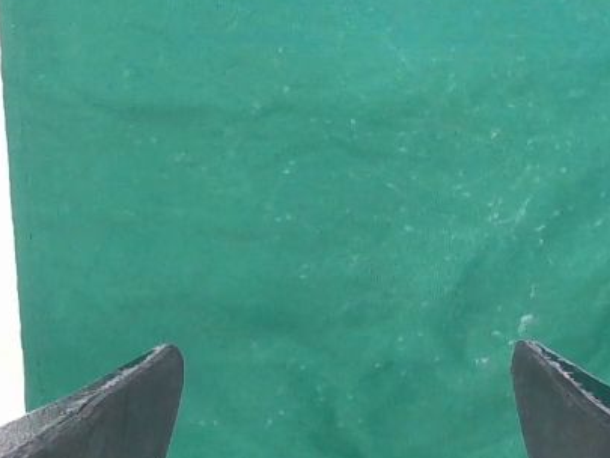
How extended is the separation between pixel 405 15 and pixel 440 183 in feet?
0.247

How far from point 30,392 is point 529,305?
228 mm

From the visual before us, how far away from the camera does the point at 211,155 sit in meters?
0.268

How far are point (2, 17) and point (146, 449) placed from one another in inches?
8.84

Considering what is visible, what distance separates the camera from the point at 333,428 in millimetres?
261

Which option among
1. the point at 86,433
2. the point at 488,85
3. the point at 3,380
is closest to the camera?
the point at 86,433

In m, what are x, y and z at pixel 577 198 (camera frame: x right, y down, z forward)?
(0.122, -0.014, 0.251)

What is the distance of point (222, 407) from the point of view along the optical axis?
26.5 cm

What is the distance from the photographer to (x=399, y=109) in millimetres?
260

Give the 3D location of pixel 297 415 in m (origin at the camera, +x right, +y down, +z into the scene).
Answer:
(-0.003, 0.084, 0.263)

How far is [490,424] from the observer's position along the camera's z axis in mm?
256

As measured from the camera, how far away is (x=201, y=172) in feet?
0.881

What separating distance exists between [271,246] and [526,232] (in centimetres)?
11.4

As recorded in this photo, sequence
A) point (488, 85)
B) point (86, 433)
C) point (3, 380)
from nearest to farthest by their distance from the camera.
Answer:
1. point (86, 433)
2. point (488, 85)
3. point (3, 380)

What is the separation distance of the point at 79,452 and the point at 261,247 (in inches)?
6.73

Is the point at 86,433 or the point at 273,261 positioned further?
the point at 273,261

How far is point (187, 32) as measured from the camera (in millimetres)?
267

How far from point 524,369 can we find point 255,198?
0.526ft

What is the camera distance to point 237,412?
10.42 inches

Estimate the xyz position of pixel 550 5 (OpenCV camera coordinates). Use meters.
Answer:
(0.110, -0.100, 0.255)

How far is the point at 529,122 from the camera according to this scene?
0.255 meters
